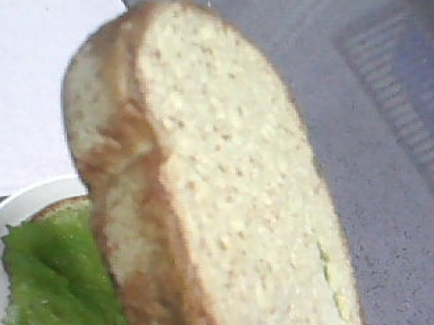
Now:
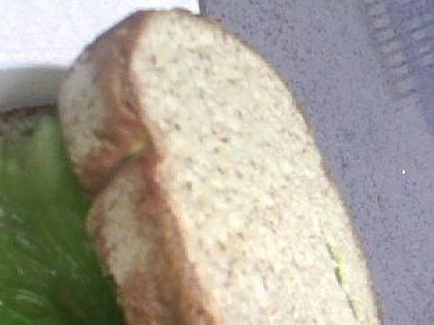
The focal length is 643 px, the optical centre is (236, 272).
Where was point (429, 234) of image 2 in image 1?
[423, 287]
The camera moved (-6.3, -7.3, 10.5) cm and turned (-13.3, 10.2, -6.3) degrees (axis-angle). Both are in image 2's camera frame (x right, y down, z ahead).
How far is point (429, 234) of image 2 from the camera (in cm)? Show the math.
Same point in image 1: (423, 287)
Lens distortion: small
With the camera's turn undone = (423, 287) rotated by (13.3, -10.2, 6.3) degrees = (311, 152)
Shift in x = 311 - 429 = -118 px
Pixels from centre = 311 - 236 = 75 px
Depth = (focal length * move right - pixels from centre * move ahead) / shift = (643 * (-6.3) - 75 * 10.5) / (-118) = (-4050.9 - 787.5) / (-118) = -4838.4 / (-118) = 41.0 cm
